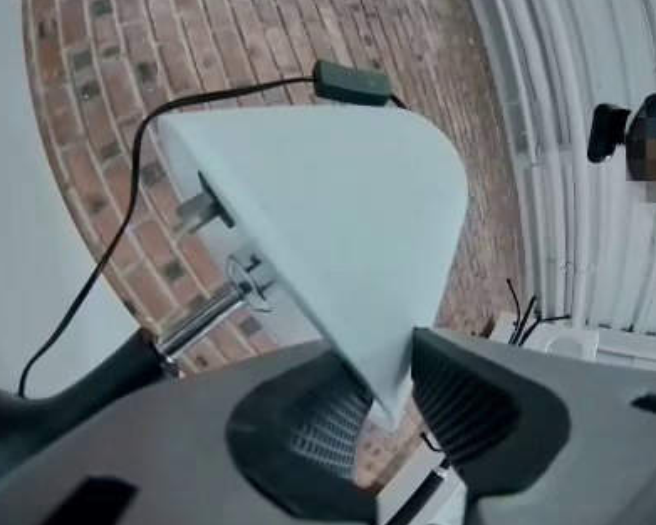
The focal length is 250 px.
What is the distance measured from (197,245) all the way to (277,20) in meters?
0.545

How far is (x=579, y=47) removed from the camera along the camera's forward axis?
664mm

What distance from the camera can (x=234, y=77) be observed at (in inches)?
17.63

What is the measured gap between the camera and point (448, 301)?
1026 millimetres

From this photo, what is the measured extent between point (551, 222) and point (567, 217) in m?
0.120

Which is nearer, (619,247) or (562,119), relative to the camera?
(562,119)

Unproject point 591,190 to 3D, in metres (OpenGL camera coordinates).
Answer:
(1.819, 0.415, -1.131)

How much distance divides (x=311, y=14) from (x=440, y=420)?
2.624 ft

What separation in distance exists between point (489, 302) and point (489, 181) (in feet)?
2.282

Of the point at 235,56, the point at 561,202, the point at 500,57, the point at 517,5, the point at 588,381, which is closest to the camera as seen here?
the point at 588,381

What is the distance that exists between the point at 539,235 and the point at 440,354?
1.867m

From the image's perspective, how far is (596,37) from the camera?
547 millimetres

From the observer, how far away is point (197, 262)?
1.674ft

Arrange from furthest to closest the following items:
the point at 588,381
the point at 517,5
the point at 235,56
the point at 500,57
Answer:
the point at 500,57 → the point at 517,5 → the point at 235,56 → the point at 588,381

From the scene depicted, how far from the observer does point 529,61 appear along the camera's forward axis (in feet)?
2.476

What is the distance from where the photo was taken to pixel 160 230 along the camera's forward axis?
0.462 m

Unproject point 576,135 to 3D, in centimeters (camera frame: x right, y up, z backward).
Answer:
(128.7, 61.9, -81.2)

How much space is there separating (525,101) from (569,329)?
126.6 centimetres

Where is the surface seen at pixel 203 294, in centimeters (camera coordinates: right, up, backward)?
(-25.7, -7.1, -53.1)

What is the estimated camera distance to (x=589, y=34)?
565 mm

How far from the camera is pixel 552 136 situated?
3.014 ft

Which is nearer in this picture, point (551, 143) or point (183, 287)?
point (183, 287)

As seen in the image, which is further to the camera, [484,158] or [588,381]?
[484,158]
